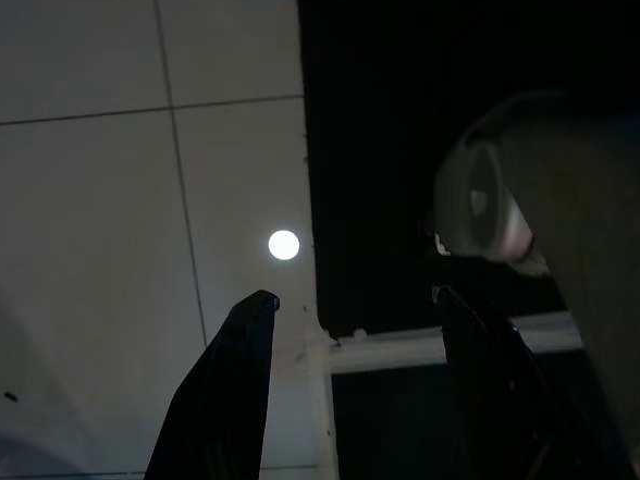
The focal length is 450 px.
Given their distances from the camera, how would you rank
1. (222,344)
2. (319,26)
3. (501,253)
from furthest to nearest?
(319,26) → (501,253) → (222,344)

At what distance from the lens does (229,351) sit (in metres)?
0.083

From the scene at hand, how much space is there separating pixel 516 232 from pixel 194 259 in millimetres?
524

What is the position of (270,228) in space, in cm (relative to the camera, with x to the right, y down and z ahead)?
(-7.4, -1.8, 67.0)

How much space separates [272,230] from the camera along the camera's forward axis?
2.201 ft

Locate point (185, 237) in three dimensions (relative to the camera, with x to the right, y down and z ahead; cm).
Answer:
(-20.5, -0.3, 67.6)

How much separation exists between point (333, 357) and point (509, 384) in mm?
655

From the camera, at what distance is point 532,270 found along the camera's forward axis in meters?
0.285

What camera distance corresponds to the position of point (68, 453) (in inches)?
31.53

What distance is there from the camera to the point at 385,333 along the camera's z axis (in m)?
0.698

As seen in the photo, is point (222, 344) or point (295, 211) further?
point (295, 211)

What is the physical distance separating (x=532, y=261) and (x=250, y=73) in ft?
1.583

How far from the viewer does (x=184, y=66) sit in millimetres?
620

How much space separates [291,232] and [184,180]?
0.177m

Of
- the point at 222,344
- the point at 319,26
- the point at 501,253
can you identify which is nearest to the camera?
the point at 222,344

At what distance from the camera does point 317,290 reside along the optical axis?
68.5 cm

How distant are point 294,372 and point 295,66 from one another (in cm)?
47.0

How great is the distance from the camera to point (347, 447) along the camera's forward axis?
2.476 feet

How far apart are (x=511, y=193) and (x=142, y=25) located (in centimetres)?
57.7

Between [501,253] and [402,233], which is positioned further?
[402,233]

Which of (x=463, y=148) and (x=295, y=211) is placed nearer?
(x=463, y=148)

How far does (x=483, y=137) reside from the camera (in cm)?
29.7

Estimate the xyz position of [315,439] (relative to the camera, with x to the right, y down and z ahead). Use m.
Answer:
(-0.008, 0.338, 0.749)
